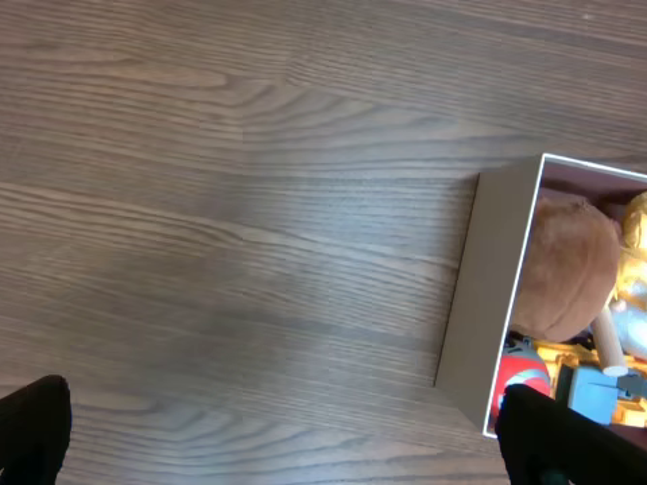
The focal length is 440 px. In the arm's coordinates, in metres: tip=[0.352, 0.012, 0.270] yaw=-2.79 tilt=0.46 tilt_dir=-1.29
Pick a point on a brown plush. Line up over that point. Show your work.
Brown plush: at (574, 248)
Spot straight below the gripper: (274, 285)
Gap right in the picture ~ 0.206 m
Gap up in the picture ~ 0.034 m
Picture right, in the arm's axes = (cos(yaw), sin(yaw)) = (cos(-2.79), sin(-2.79)) = (-0.939, -0.344)
Picture up, in the arm's axes = (-sin(yaw), cos(yaw)) = (0.344, -0.939)
Move = gap right * picture right + gap up * picture up = 0.206 * (-0.939, -0.344) + 0.034 * (0.344, -0.939) = (-0.182, -0.103) m
New position = tip + move = (0.352, 0.012) + (-0.182, -0.103) = (0.170, -0.091) m
Distance to move = sqrt((-0.182)**2 + (-0.103)**2) = 0.209 m
Already lined up (within 0.02 m)? 0.209 >= 0.02, so no
